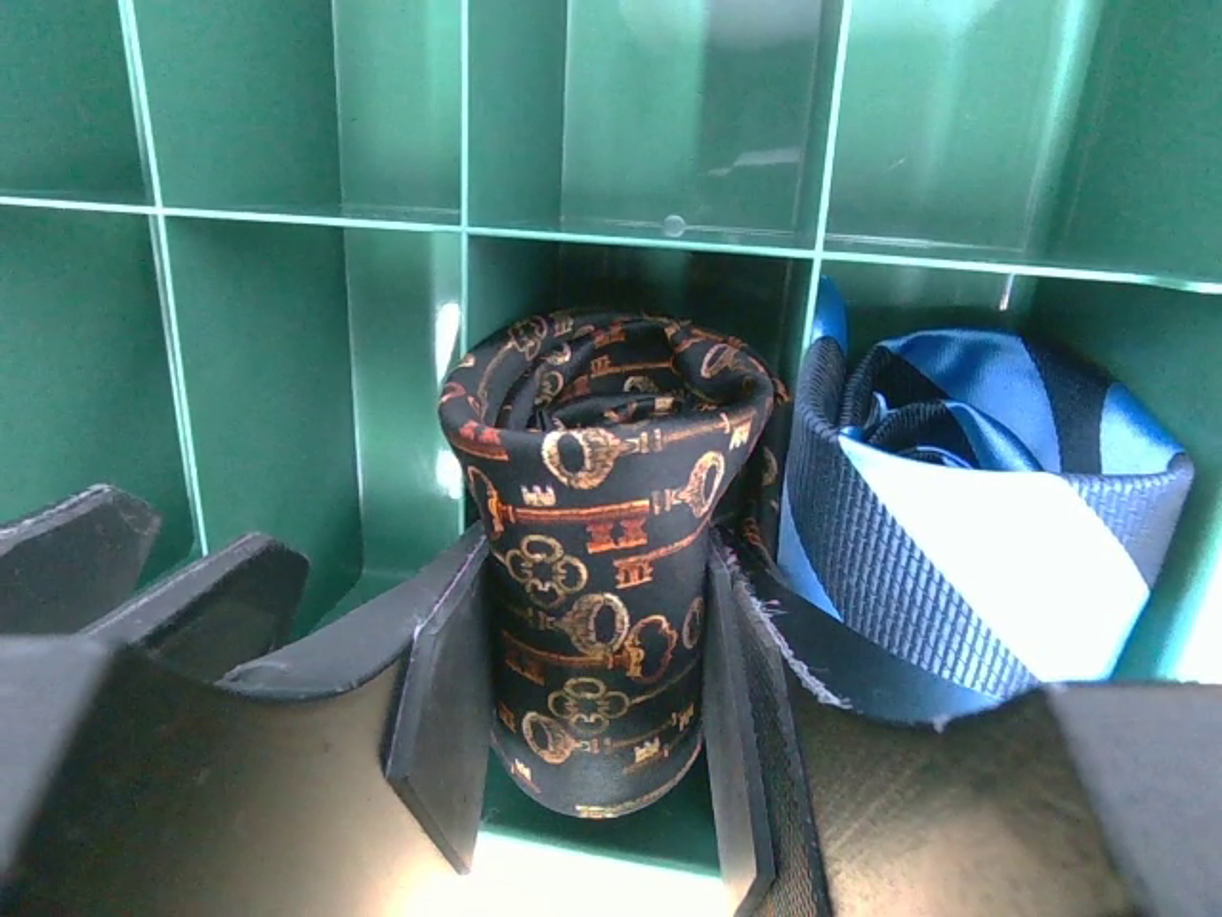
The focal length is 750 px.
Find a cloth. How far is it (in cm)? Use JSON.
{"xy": [600, 430], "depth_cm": 9.9}
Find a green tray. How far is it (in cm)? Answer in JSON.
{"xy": [363, 186], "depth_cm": 19.0}
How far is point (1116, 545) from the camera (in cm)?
10.3
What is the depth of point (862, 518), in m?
0.111
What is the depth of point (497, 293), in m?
0.142
